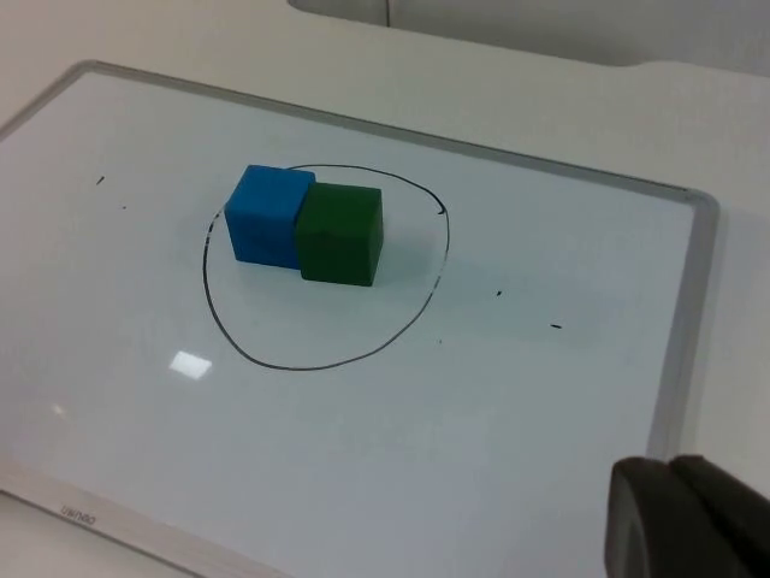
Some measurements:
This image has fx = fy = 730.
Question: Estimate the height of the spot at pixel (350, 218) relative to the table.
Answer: about 5.5 cm

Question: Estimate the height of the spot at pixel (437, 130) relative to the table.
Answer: about 0.0 cm

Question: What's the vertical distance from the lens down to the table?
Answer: about 36.9 cm

